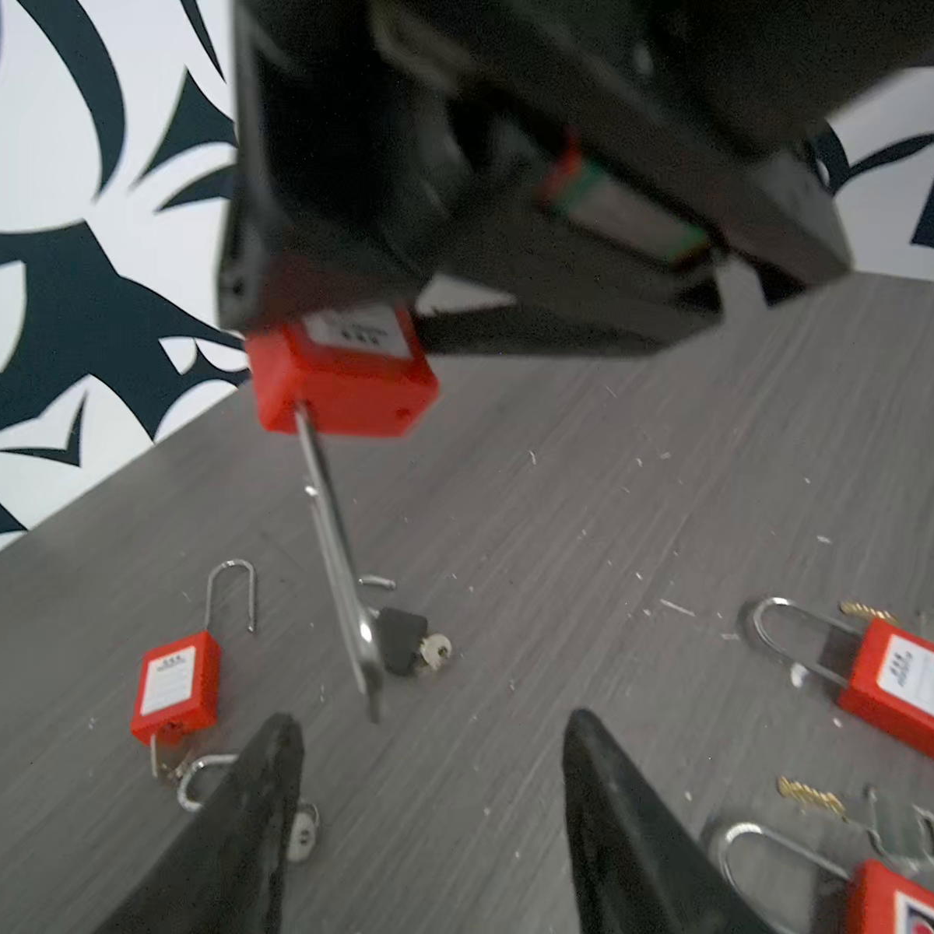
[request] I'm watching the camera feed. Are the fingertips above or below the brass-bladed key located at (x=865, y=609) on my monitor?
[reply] The fingertips appear below the brass-bladed key located at (x=865, y=609) in the image.
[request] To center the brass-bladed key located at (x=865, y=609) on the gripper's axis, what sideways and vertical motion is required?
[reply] The gripper should go 222 millimetres to the right and 99 millimetres down.
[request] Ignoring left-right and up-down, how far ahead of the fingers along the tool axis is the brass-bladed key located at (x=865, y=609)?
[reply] Close to 136 millimetres.
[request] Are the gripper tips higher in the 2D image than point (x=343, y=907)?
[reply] Yes.
